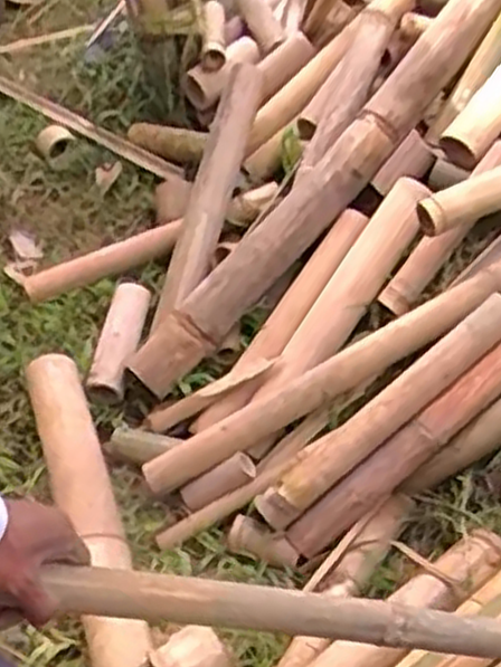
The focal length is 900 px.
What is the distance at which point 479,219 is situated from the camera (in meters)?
1.348

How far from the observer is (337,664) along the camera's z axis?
1.105 meters

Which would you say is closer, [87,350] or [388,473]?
[388,473]

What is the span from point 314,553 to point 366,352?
1.042 ft

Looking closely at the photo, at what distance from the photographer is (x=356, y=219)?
153.2 cm

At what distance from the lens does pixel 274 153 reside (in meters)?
1.720

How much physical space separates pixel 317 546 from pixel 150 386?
415mm

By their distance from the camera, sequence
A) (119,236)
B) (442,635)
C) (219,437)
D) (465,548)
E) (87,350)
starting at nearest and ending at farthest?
(442,635) → (465,548) → (219,437) → (87,350) → (119,236)

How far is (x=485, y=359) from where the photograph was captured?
127.9 cm

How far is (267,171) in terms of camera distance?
1.755 m

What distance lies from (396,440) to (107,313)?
59.7 cm

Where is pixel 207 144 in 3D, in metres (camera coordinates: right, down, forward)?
(-0.079, -0.345, 1.733)

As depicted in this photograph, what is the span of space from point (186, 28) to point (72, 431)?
84.9 centimetres

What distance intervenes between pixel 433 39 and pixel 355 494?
0.810 metres

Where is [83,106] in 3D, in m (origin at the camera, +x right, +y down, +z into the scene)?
(-0.351, -0.470, 1.982)

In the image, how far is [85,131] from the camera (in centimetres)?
196.5

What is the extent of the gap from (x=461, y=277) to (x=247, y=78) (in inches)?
23.88

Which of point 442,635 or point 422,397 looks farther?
point 422,397

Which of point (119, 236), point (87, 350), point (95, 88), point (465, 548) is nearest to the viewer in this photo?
point (465, 548)

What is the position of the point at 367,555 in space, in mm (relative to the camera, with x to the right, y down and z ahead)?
(170, 324, 1274)

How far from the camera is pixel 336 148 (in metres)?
1.582

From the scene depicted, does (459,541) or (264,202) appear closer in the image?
(459,541)

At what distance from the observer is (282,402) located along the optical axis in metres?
1.372
